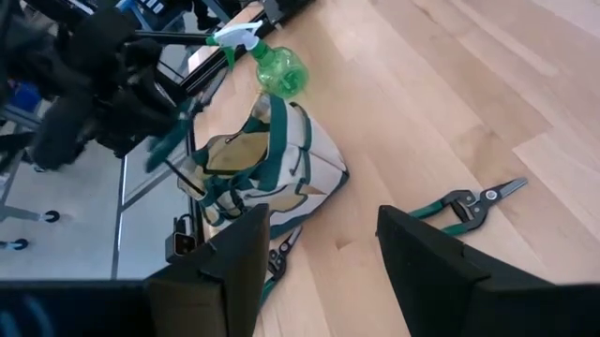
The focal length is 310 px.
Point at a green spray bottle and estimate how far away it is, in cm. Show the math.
Location: (282, 73)
Opposite edges: (227, 27), (297, 93)
Apparent span = sqrt((297 - 227)^2 + (93 - 27)^2) = 96 px
Physical span: about 16.6 cm
Distance from the camera = focal length * physical span / apparent span = 310 * 16.6 / 96 = 53.6 cm
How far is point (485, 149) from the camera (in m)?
0.350
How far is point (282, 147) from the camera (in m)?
0.340
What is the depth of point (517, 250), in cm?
29.5
